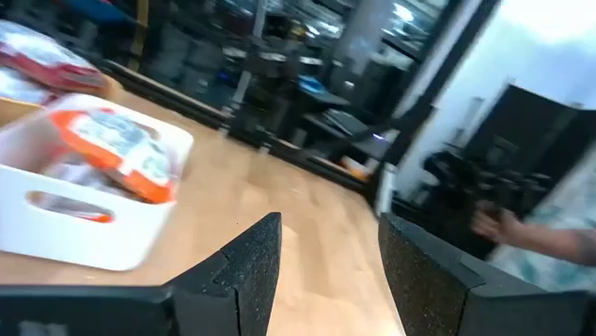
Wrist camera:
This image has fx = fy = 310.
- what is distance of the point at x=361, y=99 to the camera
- Approximately 3546 millimeters
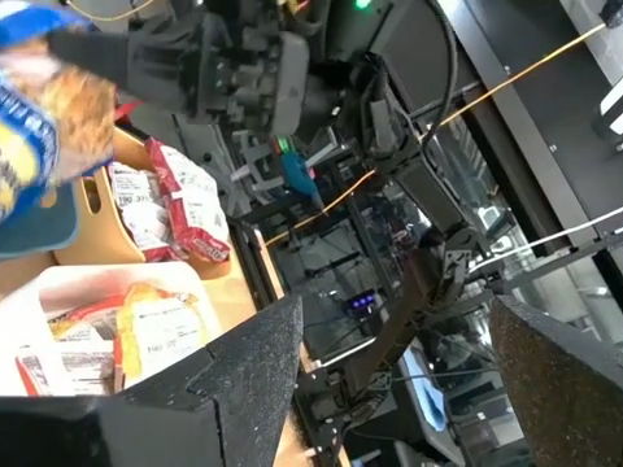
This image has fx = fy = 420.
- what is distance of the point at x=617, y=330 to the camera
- Approximately 2846 millimeters
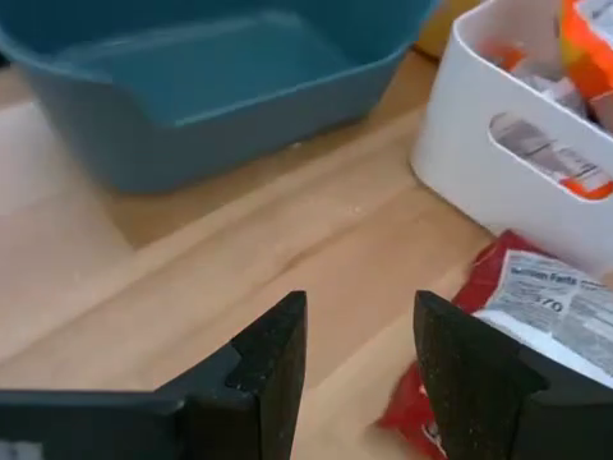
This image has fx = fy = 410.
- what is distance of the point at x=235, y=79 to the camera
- Approximately 260 millimeters
